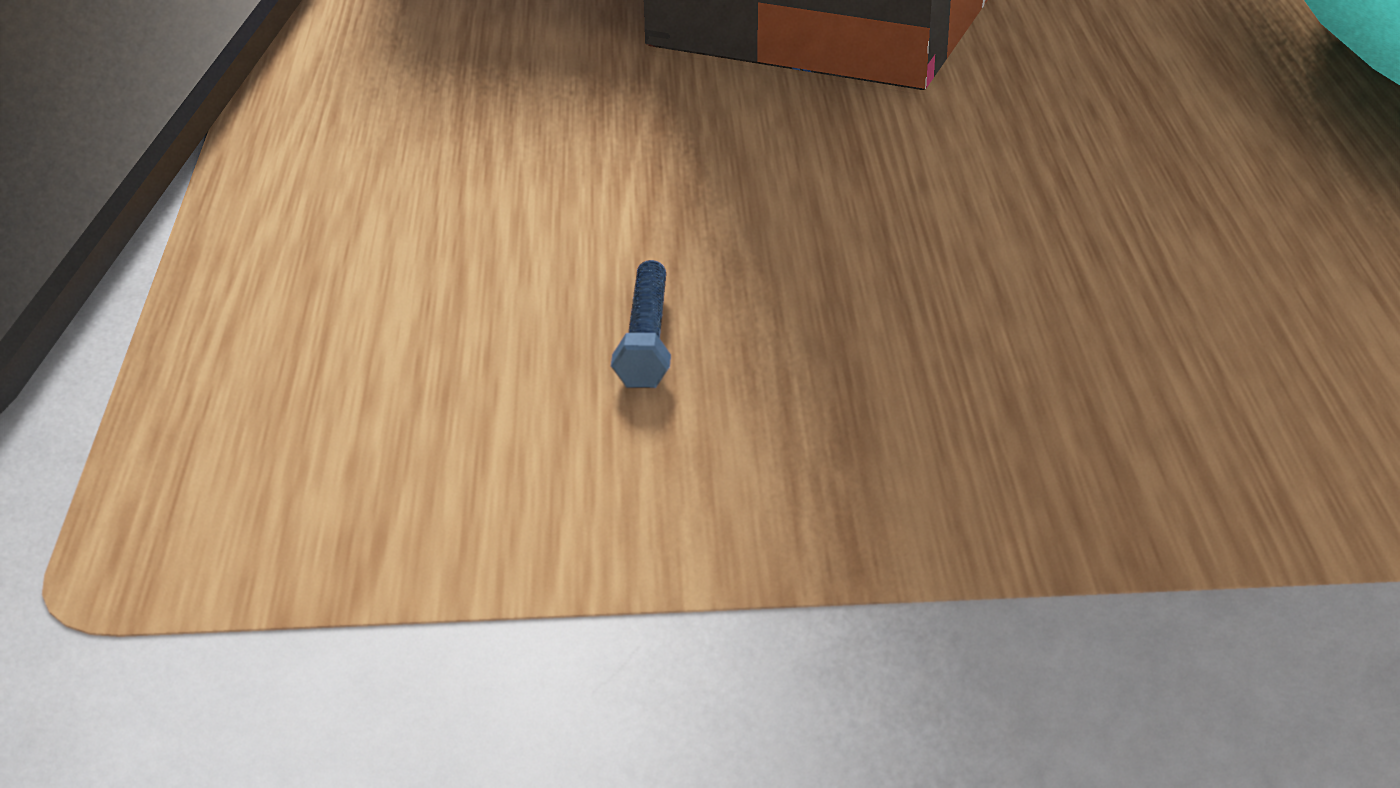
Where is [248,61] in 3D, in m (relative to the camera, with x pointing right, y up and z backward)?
(-0.090, 0.066, -0.368)

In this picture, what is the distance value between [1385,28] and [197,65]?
22.6 cm

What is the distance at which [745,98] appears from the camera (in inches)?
14.21

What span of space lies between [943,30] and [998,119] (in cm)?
2.5

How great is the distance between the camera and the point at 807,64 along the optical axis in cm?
36.9

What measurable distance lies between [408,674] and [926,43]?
181 millimetres

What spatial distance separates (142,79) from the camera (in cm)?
34.9

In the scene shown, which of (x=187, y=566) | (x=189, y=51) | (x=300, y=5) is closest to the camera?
(x=187, y=566)

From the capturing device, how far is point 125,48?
0.36 m

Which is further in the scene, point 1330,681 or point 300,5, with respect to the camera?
point 300,5

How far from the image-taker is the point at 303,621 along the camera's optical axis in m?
0.24

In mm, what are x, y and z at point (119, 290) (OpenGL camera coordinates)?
(-97, 17, -306)

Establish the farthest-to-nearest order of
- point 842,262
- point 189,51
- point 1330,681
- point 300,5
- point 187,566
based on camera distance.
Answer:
point 300,5 → point 189,51 → point 842,262 → point 187,566 → point 1330,681

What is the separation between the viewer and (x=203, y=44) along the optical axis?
361 mm

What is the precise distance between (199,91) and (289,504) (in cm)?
11.9

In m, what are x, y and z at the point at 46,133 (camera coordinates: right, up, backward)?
(-0.117, 0.047, -0.331)

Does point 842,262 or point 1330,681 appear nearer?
point 1330,681

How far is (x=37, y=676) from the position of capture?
231 mm

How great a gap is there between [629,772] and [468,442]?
7.0cm

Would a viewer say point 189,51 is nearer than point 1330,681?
No

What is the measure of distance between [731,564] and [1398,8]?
0.20 metres

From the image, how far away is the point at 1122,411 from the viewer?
27.4 cm

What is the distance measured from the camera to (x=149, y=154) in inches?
12.79
